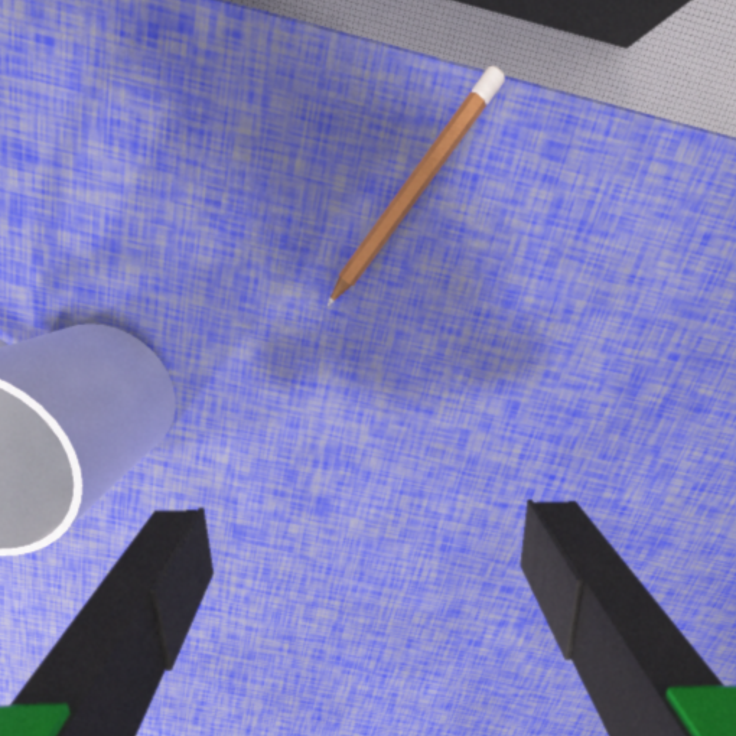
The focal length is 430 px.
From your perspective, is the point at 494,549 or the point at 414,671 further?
the point at 414,671

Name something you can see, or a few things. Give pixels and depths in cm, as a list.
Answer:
- pencil (420, 179): 20.0 cm
- mug (82, 403): 17.6 cm

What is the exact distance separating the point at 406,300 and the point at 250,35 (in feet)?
0.460

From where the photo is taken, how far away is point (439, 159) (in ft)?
0.646

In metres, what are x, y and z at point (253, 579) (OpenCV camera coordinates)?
(-0.075, 0.138, 0.281)

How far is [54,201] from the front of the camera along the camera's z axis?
8.44 inches

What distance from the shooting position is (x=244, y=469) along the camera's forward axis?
0.257 metres

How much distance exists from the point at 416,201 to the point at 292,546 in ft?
0.714

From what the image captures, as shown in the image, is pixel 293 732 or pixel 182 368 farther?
pixel 293 732

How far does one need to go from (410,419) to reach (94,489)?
15.5 centimetres

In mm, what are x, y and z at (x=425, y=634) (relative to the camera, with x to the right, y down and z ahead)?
(39, 180, 292)

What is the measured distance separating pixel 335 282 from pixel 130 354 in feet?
0.367

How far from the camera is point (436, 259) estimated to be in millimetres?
219

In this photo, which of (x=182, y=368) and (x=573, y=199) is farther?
(x=182, y=368)

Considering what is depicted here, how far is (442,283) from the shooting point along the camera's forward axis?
22.2cm

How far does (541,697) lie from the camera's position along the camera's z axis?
1.007 feet

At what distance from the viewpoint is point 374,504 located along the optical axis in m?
0.263

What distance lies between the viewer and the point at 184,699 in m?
0.314
